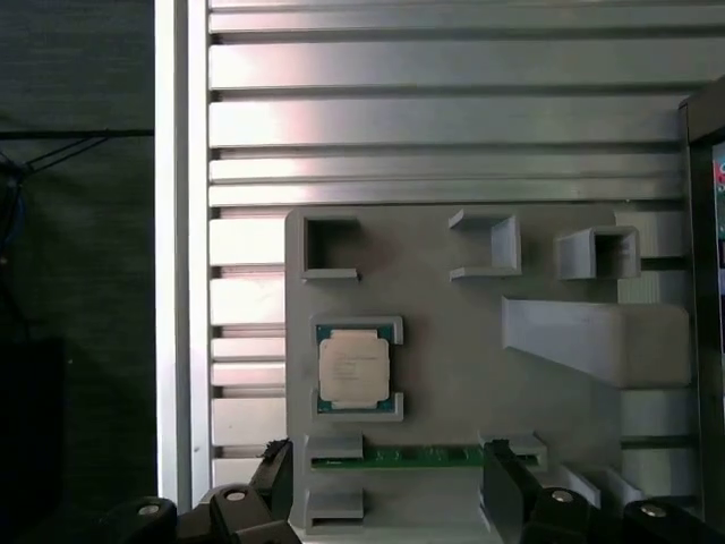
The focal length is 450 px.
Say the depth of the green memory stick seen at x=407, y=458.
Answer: 27.2 centimeters
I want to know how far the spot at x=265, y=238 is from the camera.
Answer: 30.1 centimeters
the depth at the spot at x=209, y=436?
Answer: 29.6 centimeters
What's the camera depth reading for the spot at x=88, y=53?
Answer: 117.2 centimeters
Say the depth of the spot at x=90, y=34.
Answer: 117.4 centimeters
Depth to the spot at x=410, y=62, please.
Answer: 30.3 centimeters
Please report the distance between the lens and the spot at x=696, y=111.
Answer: 27.9 centimeters
